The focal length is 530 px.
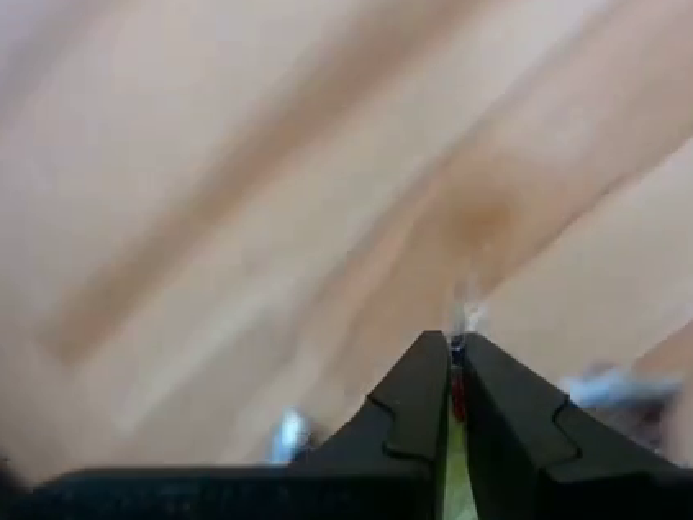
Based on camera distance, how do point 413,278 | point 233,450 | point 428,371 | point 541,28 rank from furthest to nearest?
1. point 233,450
2. point 413,278
3. point 541,28
4. point 428,371

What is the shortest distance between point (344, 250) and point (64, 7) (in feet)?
0.351

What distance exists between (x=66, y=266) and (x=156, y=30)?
80 mm

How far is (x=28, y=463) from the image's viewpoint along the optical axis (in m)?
0.203

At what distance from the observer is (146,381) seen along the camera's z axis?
18.7cm

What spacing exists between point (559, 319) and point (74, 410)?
167 mm

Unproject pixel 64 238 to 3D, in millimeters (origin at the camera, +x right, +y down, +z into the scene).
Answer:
(-89, -7, 180)

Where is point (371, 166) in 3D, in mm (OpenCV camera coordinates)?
(8, -27, 157)

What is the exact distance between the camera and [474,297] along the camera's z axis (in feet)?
0.525

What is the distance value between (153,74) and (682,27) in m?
0.150

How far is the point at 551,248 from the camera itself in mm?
152

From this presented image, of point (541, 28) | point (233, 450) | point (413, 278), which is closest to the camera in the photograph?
point (541, 28)

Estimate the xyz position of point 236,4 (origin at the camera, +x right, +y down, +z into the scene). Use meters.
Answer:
(-0.030, -0.072, 0.153)

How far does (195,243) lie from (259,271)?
22 millimetres

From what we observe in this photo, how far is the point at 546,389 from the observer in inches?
2.98

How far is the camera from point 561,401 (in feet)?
0.236

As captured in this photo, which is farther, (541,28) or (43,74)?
(43,74)

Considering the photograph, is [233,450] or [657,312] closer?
[657,312]

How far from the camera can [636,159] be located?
143mm

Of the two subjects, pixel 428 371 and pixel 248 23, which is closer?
pixel 428 371

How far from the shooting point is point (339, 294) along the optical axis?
167 mm

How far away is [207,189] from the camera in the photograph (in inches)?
6.59

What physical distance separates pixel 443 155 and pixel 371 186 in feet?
0.076
